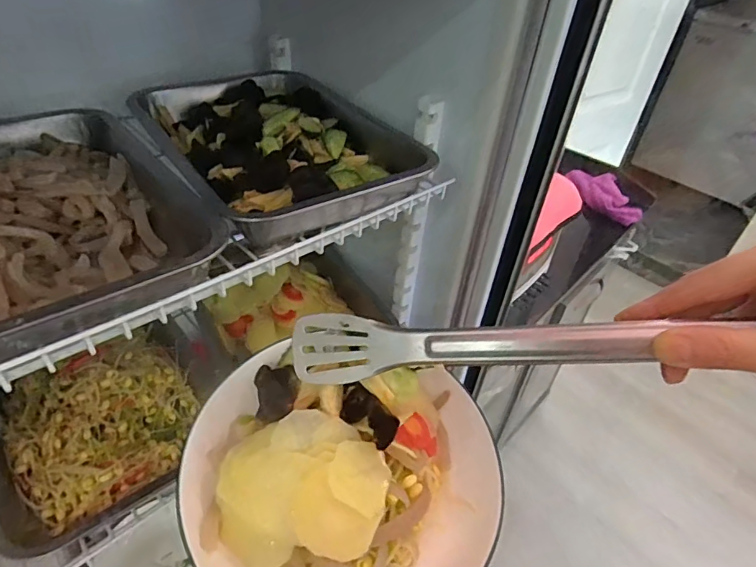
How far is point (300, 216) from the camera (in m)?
0.483
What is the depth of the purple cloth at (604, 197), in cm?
120.8
